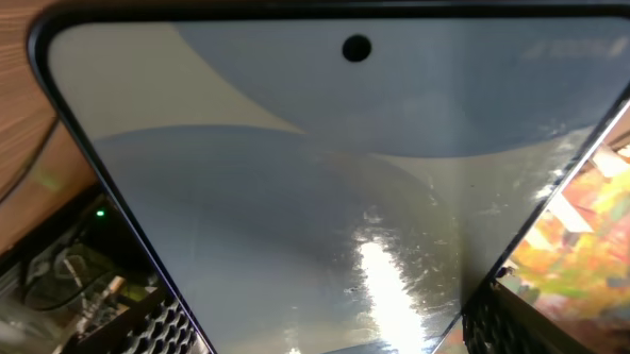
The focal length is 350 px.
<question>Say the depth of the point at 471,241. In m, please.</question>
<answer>Close to 0.075 m.</answer>
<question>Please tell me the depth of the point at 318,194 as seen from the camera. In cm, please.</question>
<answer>Its depth is about 6.3 cm.</answer>
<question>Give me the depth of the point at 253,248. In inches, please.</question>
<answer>2.9 in.</answer>
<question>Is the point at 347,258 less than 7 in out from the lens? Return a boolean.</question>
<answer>True</answer>
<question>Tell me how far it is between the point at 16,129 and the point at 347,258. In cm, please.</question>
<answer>About 31.7 cm apart.</answer>
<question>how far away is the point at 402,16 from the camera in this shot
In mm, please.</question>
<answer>The point at 402,16 sits about 43 mm away.</answer>
